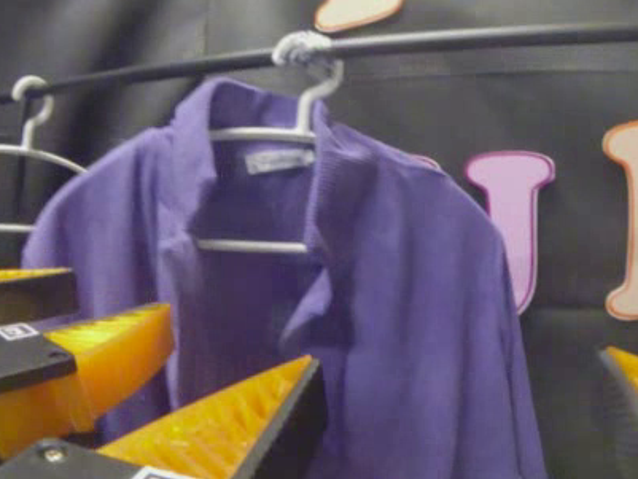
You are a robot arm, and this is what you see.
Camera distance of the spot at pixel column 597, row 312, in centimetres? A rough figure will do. Approx. 60 centimetres.
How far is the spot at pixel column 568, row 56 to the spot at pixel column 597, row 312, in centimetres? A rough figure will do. Approx. 40 centimetres.
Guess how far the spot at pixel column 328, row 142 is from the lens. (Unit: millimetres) Approx. 356 millimetres.
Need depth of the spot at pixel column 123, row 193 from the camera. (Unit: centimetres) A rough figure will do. Approx. 32 centimetres.
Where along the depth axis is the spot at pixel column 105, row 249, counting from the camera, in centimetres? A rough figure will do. Approx. 32 centimetres.
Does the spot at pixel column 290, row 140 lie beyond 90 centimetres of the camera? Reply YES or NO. NO.
